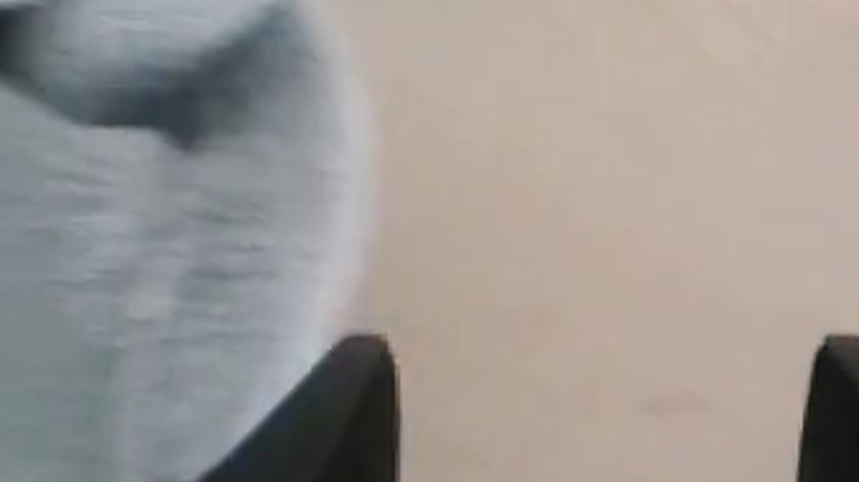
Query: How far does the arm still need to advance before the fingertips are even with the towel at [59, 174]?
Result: 0.057m
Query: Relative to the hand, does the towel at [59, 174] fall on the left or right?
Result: left
